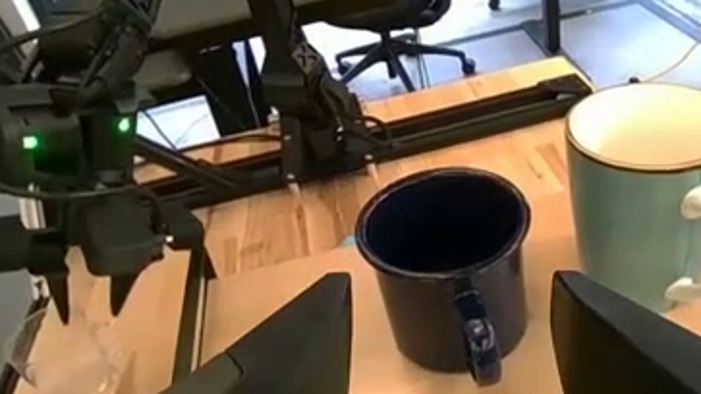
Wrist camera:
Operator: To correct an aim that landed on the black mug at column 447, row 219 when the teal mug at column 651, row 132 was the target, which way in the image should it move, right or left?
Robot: Right
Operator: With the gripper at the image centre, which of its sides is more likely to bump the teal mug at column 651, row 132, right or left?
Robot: Right
